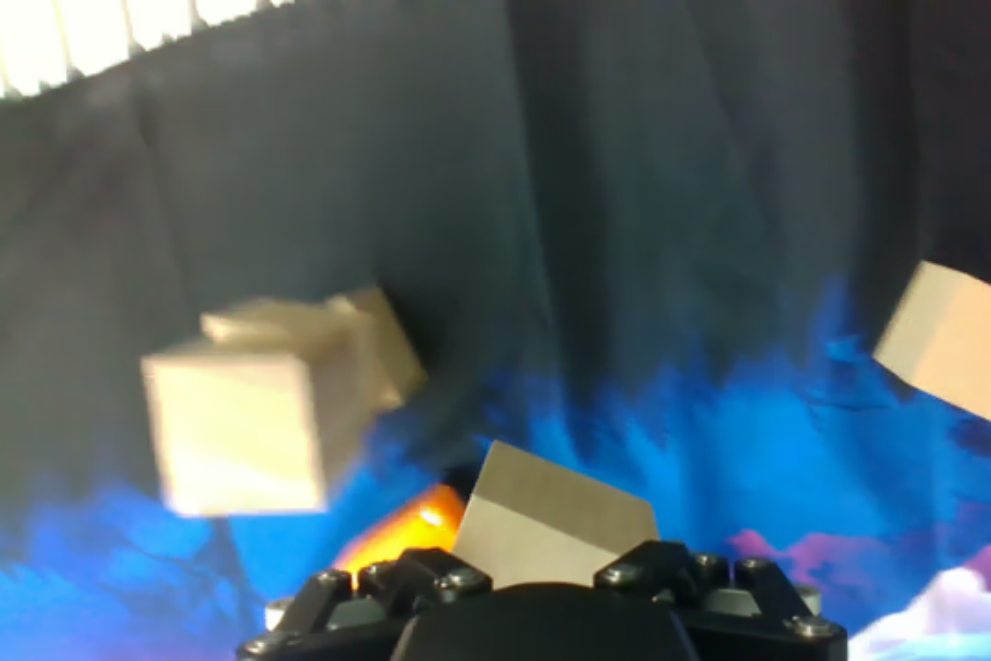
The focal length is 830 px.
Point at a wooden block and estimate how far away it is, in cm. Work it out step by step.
Position in the image: (361, 304)
Edge pixels: (354, 293), (406, 396)
Span in pixels = sqrt((406 - 354)^2 + (396 - 293)^2) = 115 px
Real span: about 6.4 cm
Distance from the camera = focal length * real span / span in pixels = 830 * 6.4 / 115 = 46.2 cm
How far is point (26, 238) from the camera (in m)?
0.498
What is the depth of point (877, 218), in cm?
46.3
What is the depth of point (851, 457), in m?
0.488
